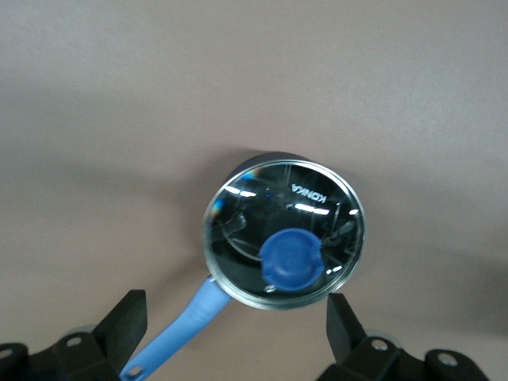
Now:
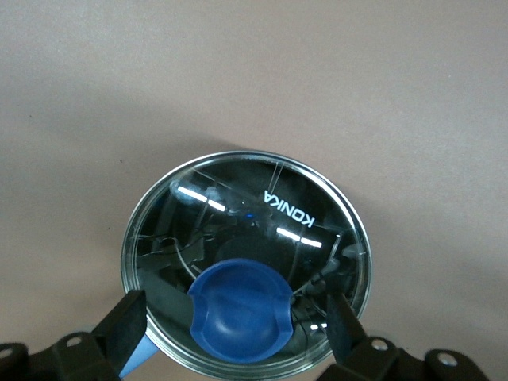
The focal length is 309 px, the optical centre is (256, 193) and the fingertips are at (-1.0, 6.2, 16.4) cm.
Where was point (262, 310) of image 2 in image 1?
[303, 257]
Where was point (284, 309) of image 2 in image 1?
[316, 254]
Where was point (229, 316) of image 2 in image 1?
[284, 263]
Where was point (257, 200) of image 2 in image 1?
[288, 191]
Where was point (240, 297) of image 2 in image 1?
[290, 251]
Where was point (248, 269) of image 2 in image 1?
[293, 233]
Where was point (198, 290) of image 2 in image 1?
[265, 251]
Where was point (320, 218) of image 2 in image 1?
[328, 195]
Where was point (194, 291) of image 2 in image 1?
[263, 252]
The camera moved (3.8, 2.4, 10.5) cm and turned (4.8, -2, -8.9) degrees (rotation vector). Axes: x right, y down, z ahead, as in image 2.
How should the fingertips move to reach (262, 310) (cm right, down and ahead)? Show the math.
In image 1: (303, 257)
Lens distortion: small
With the camera's turn undone = (303, 257) rotated by (-4.8, 2, 8.9) degrees = (302, 292)
Parallax in x = 302 - 262 = 40 px
Pixels from centre = 302 - 256 = 46 px
Depth = (focal length * move right - pixels from centre * move ahead) / parallax = (309 * 3.8 - 46 * 10.5) / 40 = (1174.2 - 483) / 40 = 691.2 / 40 = 17.3 cm
Right of the camera = (x - centre x) * depth / focal length = (262 - 256) * 17.3 / 309 = 0.3 cm
Down from the camera = (y - centre y) * depth / focal length = (310 - 193) * 17.3 / 309 = 6.6 cm
From the fingertips = (right, down, depth) - fingertips = (0.3, 6.6, 17.3) - (-1.0, 6.2, 16.4) = (1.3, 0.4, 0.9) cm
Between the fingers? maybe
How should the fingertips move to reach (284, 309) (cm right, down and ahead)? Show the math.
In image 1: (316, 254)
Lens distortion: small
With the camera's turn undone = (316, 254) rotated by (-4.8, 2, 8.9) degrees = (316, 292)
Parallax in x = 316 - 284 = 32 px
Pixels from centre = 316 - 256 = 60 px
Depth = (focal length * move right - pixels from centre * move ahead) / parallax = (309 * 3.8 - 60 * 10.5) / 32 = (1174.2 - 630) / 32 = 544.2 / 32 = 17.0 cm
Right of the camera = (x - centre x) * depth / focal length = (284 - 256) * 17.0 / 309 = 1.5 cm
Down from the camera = (y - centre y) * depth / focal length = (309 - 193) * 17.0 / 309 = 6.4 cm
From the fingertips = (right, down, depth) - fingertips = (1.5, 6.4, 17.0) - (-1.0, 6.2, 16.4) = (2.5, 0.2, 0.6) cm
Between the fingers? maybe
